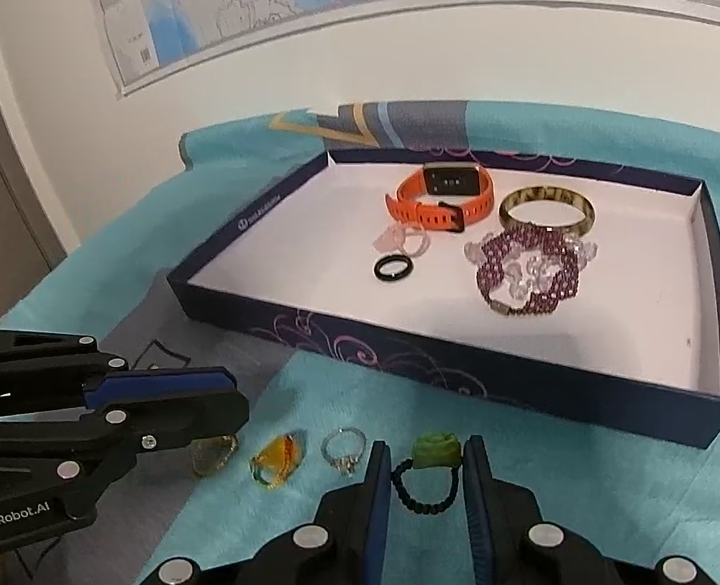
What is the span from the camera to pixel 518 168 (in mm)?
289

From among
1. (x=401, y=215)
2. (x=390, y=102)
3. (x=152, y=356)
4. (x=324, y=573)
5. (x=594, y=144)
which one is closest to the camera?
(x=324, y=573)

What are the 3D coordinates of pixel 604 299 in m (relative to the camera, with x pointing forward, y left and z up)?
(0.196, -0.122, -0.001)

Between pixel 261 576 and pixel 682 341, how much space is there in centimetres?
19.7

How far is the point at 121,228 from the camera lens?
0.464 meters

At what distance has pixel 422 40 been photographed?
36.0 centimetres

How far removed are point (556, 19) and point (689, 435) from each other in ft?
1.062

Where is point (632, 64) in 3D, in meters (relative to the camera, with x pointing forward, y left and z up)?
(0.268, -0.206, 0.192)

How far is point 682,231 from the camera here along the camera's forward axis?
0.740 feet

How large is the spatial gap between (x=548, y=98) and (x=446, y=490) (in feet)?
1.081

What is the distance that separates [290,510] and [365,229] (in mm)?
196

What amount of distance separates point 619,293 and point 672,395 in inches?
3.65

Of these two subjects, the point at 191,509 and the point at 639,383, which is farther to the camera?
the point at 191,509

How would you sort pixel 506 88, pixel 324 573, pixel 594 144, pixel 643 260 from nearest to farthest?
pixel 324 573
pixel 643 260
pixel 594 144
pixel 506 88

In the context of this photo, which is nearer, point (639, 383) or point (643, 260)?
point (639, 383)

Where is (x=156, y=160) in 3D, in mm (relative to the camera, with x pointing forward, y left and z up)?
(715, 372, 243)

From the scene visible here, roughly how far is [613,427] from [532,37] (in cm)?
31.6

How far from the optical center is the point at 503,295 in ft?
0.706

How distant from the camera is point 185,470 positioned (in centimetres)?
18.0

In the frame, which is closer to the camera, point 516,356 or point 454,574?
point 454,574

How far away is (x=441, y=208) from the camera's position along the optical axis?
0.265 meters

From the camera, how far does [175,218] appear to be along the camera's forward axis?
430mm

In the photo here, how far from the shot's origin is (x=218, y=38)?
479mm
